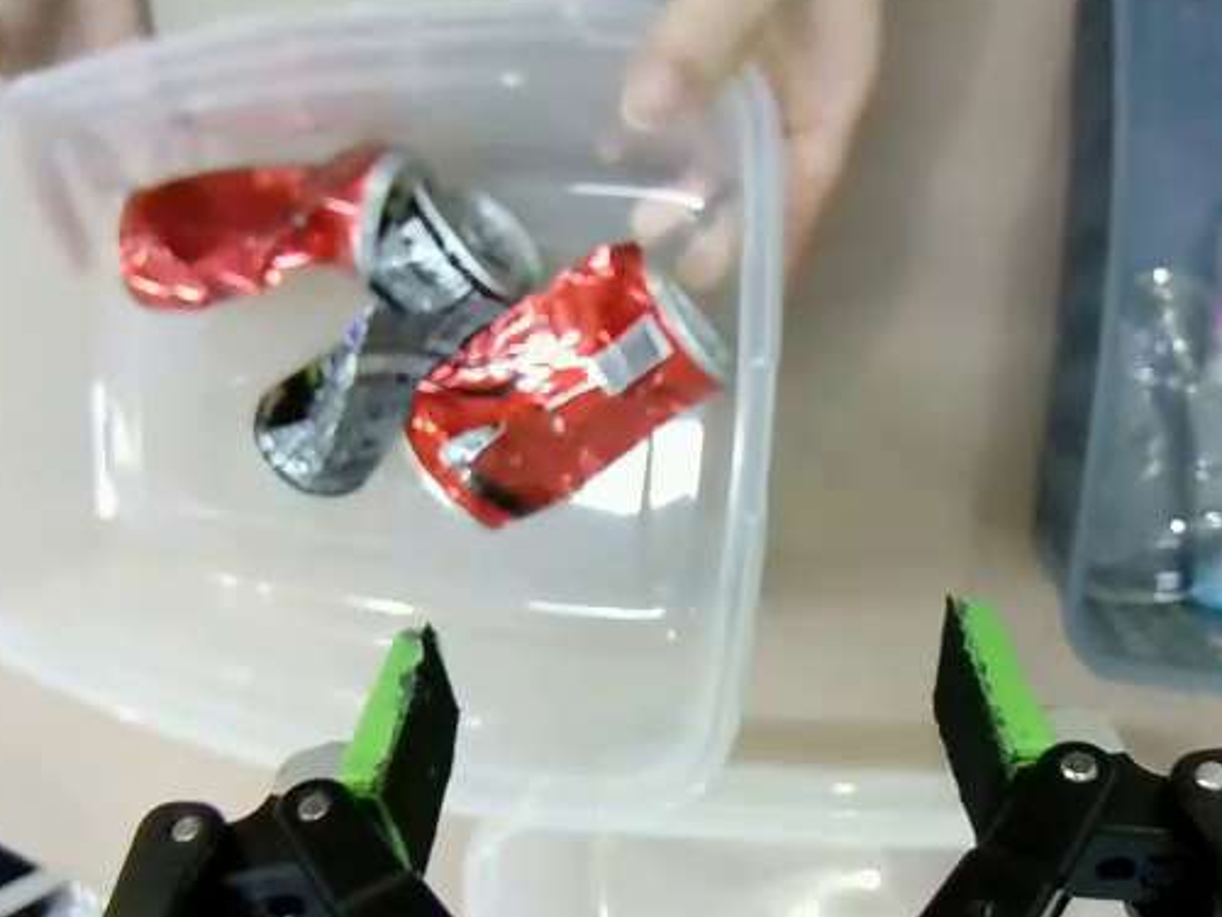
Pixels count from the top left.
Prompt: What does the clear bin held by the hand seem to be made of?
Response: Clear plastic

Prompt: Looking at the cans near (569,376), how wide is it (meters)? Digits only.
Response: 0.055

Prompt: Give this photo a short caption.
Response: Sorting crushed items into bins

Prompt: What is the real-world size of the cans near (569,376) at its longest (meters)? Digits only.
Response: 0.093

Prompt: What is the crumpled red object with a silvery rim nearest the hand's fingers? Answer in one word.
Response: Can

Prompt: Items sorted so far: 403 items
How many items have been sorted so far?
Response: 403 items

